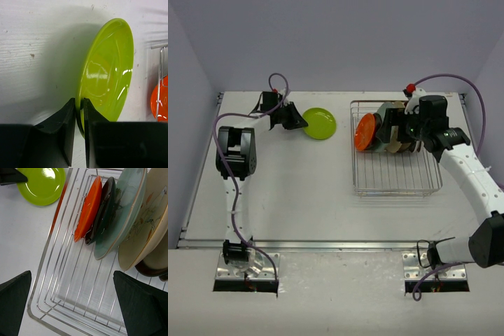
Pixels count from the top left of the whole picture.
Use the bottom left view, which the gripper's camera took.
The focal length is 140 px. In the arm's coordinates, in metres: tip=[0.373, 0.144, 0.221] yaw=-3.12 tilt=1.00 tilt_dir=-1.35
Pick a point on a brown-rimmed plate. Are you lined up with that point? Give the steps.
Brown-rimmed plate: at (166, 260)
Going straight down, the gripper lands at: (98, 272)
Gap right in the image ~ 0.118 m
Gap up in the image ~ 0.017 m
Image right, in the arm's axes = (cos(yaw), sin(yaw)) = (cos(-3.12), sin(-3.12)) = (-1.000, -0.022)
Image up, in the arm's axes = (-sin(yaw), cos(yaw)) = (0.022, -1.000)
Move = gap right * image right + gap up * image up = 0.118 * (-1.000, -0.022) + 0.017 * (0.022, -1.000) = (-0.118, -0.020) m
Goal = tip + move = (0.373, 0.144) + (-0.118, -0.020) = (0.255, 0.124) m
Distance to move = sqrt((-0.118)**2 + (-0.020)**2) = 0.120 m
Lined up (within 0.02 m)? 0.120 >= 0.02, so no
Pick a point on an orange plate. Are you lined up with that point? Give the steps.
Orange plate: at (89, 208)
Going straight down, the gripper lands at: (98, 272)
Gap right in the image ~ 0.004 m
Gap up in the image ~ 0.117 m
Image right, in the arm's axes = (cos(yaw), sin(yaw)) = (cos(-3.12), sin(-3.12)) = (-1.000, -0.022)
Image up, in the arm's axes = (-sin(yaw), cos(yaw)) = (0.022, -1.000)
Move = gap right * image right + gap up * image up = 0.004 * (-1.000, -0.022) + 0.117 * (0.022, -1.000) = (-0.001, -0.117) m
Goal = tip + move = (0.373, 0.144) + (-0.001, -0.117) = (0.372, 0.027) m
Distance to move = sqrt((-0.001)**2 + (-0.117)**2) = 0.117 m
Lined up (within 0.02 m)? 0.117 >= 0.02, so no
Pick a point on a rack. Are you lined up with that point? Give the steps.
Rack: at (75, 287)
Going straight down, the gripper lands at: (98, 272)
Gap right in the image ~ -0.066 m
Gap up in the image ~ -0.041 m
Image right, in the arm's axes = (cos(yaw), sin(yaw)) = (cos(-3.12), sin(-3.12)) = (-1.000, -0.022)
Image up, in the arm's axes = (-sin(yaw), cos(yaw)) = (0.022, -1.000)
Move = gap right * image right + gap up * image up = -0.066 * (-1.000, -0.022) + (-0.041) * (0.022, -1.000) = (0.065, 0.042) m
Goal = tip + move = (0.373, 0.144) + (0.065, 0.042) = (0.438, 0.186) m
Distance to move = sqrt(0.065**2 + 0.042**2) = 0.077 m
Lined up (within 0.02 m)? 0.077 >= 0.02, so no
